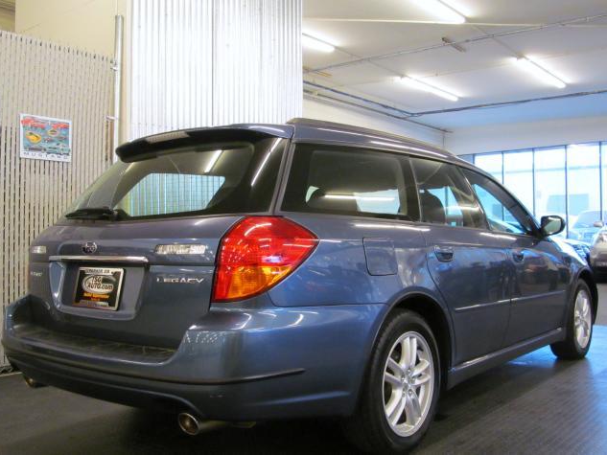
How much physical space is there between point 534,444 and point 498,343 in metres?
0.69

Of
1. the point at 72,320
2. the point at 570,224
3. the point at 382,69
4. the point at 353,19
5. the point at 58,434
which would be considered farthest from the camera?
the point at 570,224

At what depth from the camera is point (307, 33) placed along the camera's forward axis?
1012 cm

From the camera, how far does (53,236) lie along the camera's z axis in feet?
8.45

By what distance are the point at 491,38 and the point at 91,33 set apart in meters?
7.86

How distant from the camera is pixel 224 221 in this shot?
2.10 meters

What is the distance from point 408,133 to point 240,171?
1690 cm

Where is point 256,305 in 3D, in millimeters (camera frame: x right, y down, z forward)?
(-170, 281, 1997)

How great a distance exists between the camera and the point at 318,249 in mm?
2180

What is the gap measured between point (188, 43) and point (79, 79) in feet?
4.04

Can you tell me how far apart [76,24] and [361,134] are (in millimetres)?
4286

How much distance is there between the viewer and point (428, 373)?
2.73 metres

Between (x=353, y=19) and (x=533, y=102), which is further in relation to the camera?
(x=533, y=102)

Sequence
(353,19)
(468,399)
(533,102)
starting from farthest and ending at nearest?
1. (533,102)
2. (353,19)
3. (468,399)

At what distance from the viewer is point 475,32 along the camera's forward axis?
10251 mm

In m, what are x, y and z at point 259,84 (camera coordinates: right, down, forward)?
(-0.50, -1.61, 6.23)

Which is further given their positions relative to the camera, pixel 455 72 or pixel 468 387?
pixel 455 72

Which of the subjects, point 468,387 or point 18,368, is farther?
point 468,387

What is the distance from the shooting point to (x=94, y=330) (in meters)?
2.28

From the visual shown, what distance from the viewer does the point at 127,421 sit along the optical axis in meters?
3.13

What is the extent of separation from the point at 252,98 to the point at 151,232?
13.9 feet

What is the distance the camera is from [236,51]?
599cm

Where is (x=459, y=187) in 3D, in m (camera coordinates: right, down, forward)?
(0.96, -0.25, 3.40)
